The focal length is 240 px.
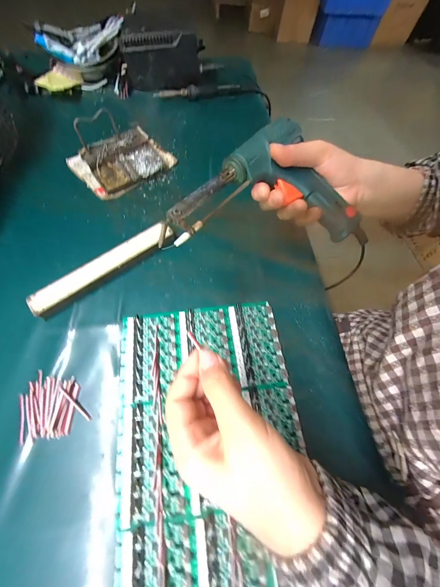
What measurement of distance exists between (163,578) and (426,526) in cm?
26.6

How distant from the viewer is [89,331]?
29.0 cm

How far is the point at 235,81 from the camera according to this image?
498mm

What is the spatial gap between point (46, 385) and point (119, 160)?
1.161ft

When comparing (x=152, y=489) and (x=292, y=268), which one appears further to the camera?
(x=292, y=268)

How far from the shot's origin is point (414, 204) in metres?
0.30

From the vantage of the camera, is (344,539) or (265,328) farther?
(265,328)

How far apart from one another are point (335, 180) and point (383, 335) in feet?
0.65

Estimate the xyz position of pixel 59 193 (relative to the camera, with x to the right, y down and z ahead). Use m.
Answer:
(-0.258, -0.161, 0.385)

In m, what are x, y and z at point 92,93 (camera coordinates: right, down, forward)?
(-0.267, -0.417, 0.498)

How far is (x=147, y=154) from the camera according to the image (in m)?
0.41

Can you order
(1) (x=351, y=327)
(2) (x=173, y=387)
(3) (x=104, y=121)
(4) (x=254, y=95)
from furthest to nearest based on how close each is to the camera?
(4) (x=254, y=95) > (3) (x=104, y=121) > (1) (x=351, y=327) > (2) (x=173, y=387)

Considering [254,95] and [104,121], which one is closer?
[104,121]

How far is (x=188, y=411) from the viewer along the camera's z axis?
0.17 metres

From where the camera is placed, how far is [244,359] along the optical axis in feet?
0.92

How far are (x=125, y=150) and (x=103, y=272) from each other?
232 millimetres

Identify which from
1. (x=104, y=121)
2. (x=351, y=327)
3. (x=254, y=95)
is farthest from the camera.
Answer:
(x=254, y=95)

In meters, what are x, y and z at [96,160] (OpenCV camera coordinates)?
(-0.201, -0.217, 0.389)

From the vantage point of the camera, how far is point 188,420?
0.534ft

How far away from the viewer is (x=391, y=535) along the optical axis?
131 millimetres

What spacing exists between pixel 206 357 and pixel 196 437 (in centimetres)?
5.1

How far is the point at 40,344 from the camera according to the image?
286 mm

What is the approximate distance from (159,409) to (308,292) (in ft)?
0.77
